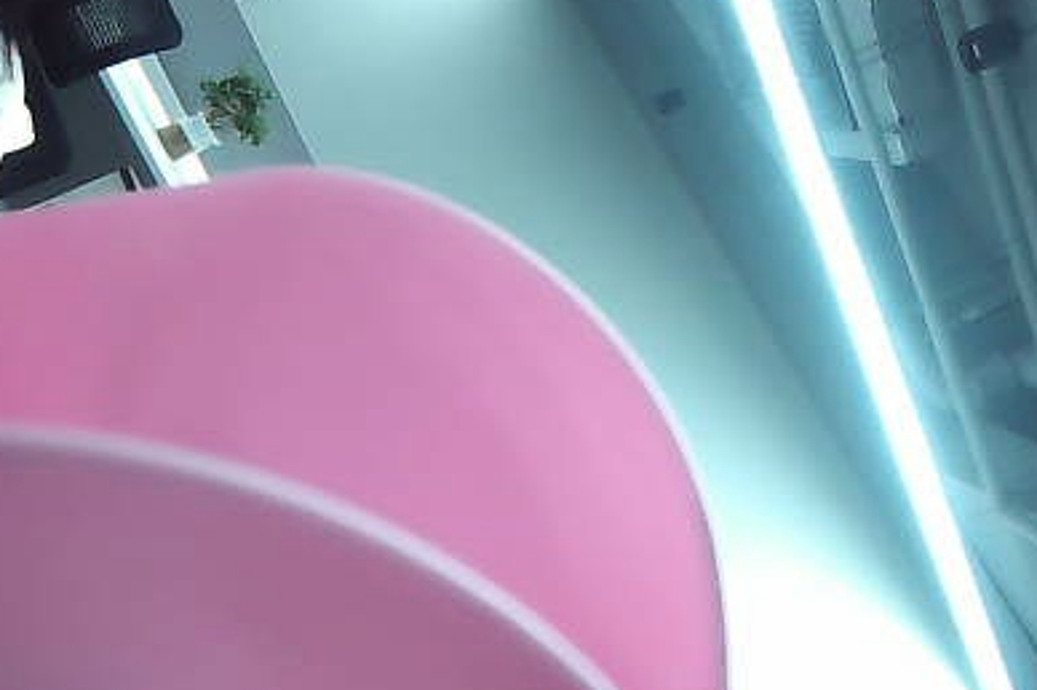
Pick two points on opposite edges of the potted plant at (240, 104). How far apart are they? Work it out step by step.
Actual size ≈ 18.6 cm
Opposite edges: (200, 84), (264, 116)
Apparent size = √((264 − 200)² + (116 − 84)²) = 72 px
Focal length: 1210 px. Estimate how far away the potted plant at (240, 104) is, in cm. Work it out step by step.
Distance from the camera = focal length × actual size / apparent size = 1210 × 18.6 / 72 = 312.6 cm
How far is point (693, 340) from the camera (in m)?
4.20
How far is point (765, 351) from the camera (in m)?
4.25
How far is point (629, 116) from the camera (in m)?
4.33
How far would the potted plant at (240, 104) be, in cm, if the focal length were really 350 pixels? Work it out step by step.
Distance from the camera = focal length × actual size / apparent size = 350 × 18.6 / 72 = 90.4 cm
